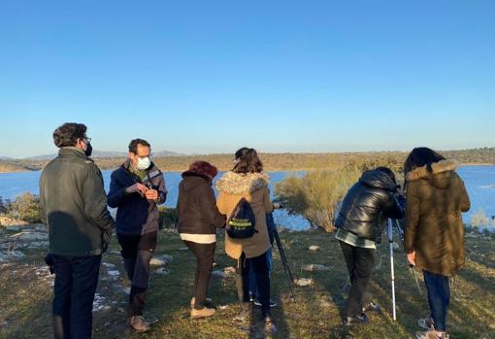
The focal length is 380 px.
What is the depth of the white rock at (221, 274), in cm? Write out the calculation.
Edge pixels: (211, 274), (229, 274)
Real span ≈ 31.6 cm
Apparent span = 229 - 211 = 18 px
Depth = focal length × real span / apparent span = 380 × 31.6 / 18 = 667.1 cm
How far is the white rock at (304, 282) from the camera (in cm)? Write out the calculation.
Edge pixels: (294, 282), (313, 282)
Real span ≈ 31.8 cm
Apparent span = 313 - 294 = 19 px
Depth = focal length × real span / apparent span = 380 × 31.8 / 19 = 636.0 cm
